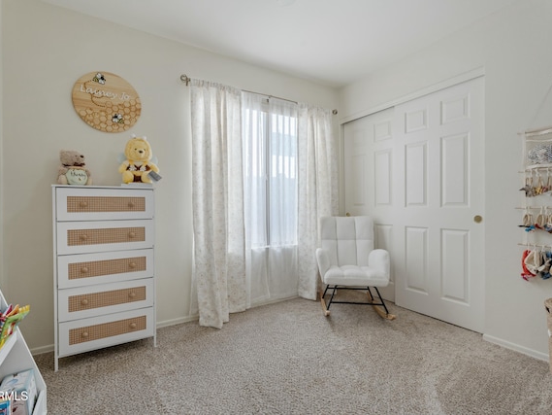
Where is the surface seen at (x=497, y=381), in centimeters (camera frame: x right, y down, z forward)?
(133, 105, 175)

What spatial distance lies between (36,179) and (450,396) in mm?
3027

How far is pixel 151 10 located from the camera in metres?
2.15

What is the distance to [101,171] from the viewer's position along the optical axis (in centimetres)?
226

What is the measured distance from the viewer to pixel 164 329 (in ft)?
8.03

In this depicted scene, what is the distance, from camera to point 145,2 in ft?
6.77

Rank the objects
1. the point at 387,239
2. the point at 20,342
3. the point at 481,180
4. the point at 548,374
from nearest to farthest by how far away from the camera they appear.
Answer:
1. the point at 20,342
2. the point at 548,374
3. the point at 481,180
4. the point at 387,239

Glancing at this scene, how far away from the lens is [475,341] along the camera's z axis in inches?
89.1

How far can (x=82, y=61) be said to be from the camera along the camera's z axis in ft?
7.19

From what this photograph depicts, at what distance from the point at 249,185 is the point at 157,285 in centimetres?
129

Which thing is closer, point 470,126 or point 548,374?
point 548,374

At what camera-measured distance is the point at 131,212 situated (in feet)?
6.79

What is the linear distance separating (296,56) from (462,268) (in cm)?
251

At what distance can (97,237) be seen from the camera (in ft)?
6.37

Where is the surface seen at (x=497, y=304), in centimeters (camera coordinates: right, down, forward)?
(170, 75, 224)

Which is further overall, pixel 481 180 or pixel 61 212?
pixel 481 180

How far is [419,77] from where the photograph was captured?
110 inches

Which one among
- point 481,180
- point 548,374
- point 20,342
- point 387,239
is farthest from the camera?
point 387,239

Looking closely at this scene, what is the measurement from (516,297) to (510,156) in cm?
103

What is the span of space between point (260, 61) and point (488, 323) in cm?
310

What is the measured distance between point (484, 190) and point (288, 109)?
2033 mm

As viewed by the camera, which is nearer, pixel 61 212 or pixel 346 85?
pixel 61 212

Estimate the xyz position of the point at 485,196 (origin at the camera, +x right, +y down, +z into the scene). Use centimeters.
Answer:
(165, -8, 230)
